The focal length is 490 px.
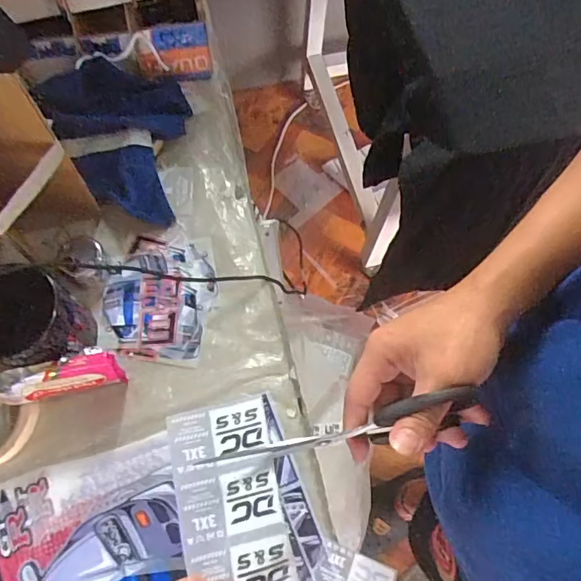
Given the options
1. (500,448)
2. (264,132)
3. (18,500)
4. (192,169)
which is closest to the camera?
(500,448)

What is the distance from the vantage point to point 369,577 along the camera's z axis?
42.1cm

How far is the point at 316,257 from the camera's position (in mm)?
1368

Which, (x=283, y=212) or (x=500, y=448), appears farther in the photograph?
(x=283, y=212)

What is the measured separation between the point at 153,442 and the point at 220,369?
8.9 centimetres

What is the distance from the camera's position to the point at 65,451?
0.451 metres

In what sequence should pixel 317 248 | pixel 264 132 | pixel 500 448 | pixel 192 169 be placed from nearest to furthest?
pixel 500 448 < pixel 192 169 < pixel 317 248 < pixel 264 132

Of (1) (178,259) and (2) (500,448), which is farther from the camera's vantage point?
(1) (178,259)

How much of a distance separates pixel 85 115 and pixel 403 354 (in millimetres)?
408

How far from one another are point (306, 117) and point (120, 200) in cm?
112.7

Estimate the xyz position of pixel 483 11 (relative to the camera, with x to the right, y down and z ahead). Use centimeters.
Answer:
(18.8, -27.1, 48.0)

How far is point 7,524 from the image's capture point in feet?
1.408

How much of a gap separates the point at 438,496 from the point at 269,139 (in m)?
1.262

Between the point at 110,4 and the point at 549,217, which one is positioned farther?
the point at 110,4

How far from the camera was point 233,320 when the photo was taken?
492 millimetres

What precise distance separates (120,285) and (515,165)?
0.406 metres

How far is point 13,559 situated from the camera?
42.1 cm

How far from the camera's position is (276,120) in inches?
60.30

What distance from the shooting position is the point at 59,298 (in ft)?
1.440

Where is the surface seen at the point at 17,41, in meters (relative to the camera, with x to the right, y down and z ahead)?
(-0.276, -0.251, 0.499)

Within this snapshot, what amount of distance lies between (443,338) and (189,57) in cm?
44.5

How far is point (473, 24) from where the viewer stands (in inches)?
18.67

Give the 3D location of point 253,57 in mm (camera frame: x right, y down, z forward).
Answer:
(-109, -681, 1444)
